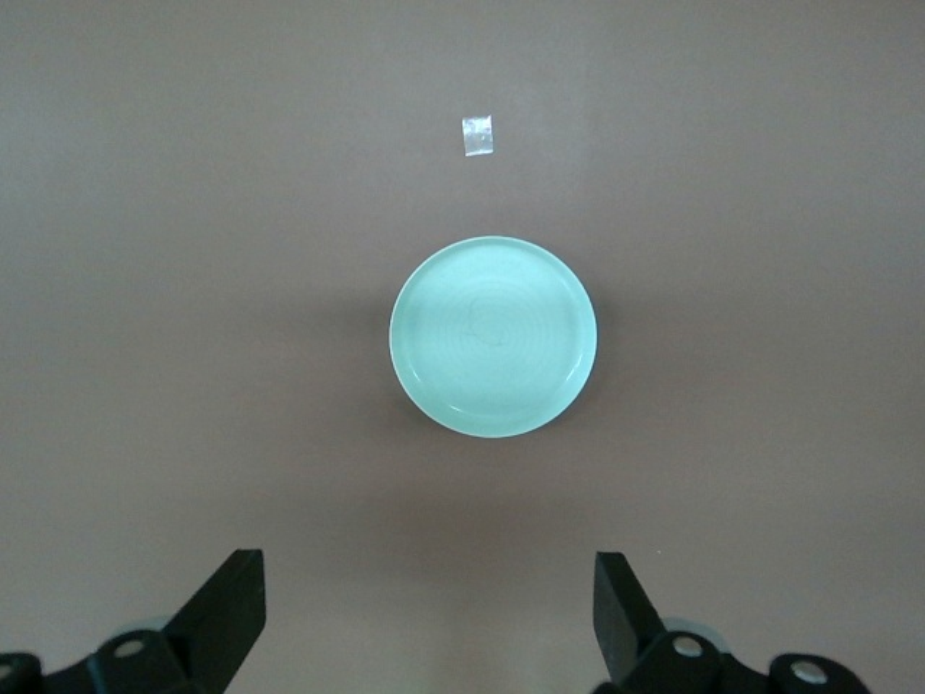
As far as I can tell, the green plate at <493, 333> is 51.1 cm from the camera.
As far as I can tell, the small white scrap at <477, 129> is 46.5 cm from the camera.
Width-wise, the green plate at <493, 333> comes in at 18.3 cm.
